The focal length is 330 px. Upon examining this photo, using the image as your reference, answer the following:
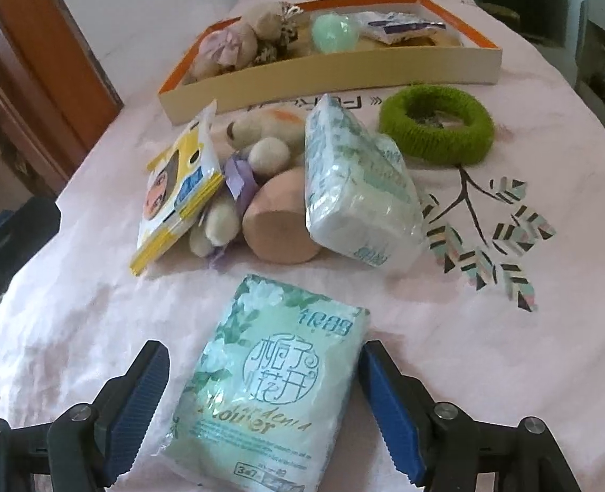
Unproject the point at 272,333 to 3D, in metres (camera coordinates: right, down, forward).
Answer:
(-0.010, 0.029, 0.106)

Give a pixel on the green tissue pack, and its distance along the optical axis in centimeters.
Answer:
(267, 395), 9.1 centimeters

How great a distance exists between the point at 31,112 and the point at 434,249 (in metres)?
0.42

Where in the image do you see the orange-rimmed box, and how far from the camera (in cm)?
[325,83], 23.9 cm

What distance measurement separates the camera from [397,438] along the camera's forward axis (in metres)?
0.07

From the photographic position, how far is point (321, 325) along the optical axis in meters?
0.11

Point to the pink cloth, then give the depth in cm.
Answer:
(510, 374), 10.4 cm

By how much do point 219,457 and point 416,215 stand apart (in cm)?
11.5

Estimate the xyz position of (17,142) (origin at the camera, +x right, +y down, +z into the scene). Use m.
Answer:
(-0.378, -0.148, 0.298)

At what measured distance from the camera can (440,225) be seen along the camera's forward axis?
0.501 feet

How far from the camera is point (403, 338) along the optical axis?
0.407 ft

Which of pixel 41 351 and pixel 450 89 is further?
pixel 450 89

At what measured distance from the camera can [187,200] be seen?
0.468ft

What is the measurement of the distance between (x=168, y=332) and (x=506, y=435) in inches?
5.62

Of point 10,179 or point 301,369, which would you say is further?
point 10,179

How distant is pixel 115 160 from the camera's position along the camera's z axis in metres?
0.26

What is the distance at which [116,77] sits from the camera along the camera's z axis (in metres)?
0.34

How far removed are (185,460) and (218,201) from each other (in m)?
0.11

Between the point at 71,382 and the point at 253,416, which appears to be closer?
the point at 253,416

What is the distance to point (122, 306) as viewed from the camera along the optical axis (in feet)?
0.51
